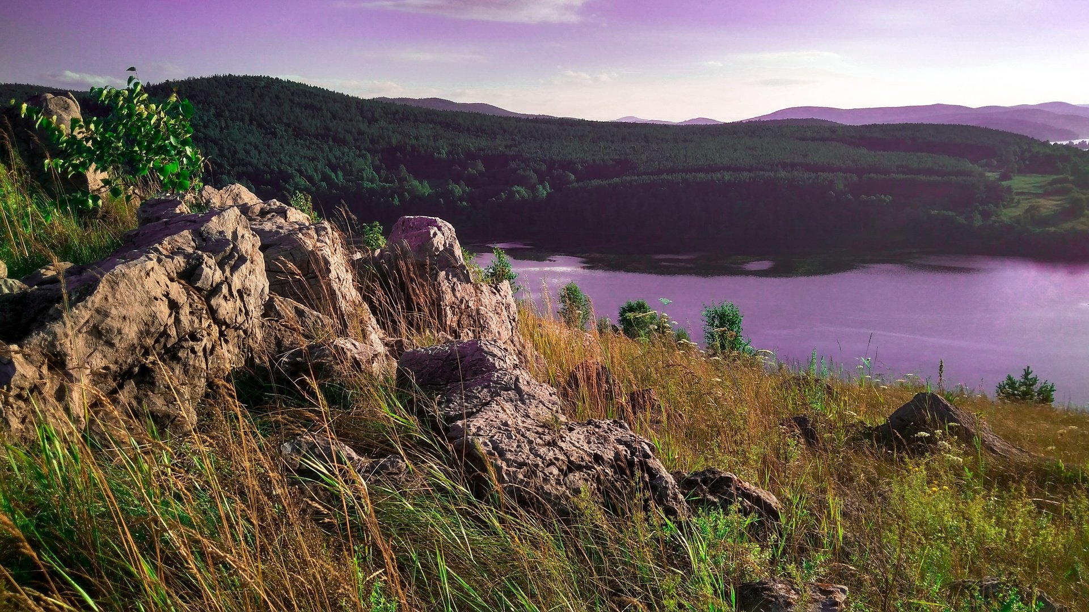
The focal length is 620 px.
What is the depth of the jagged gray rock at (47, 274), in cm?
389.3
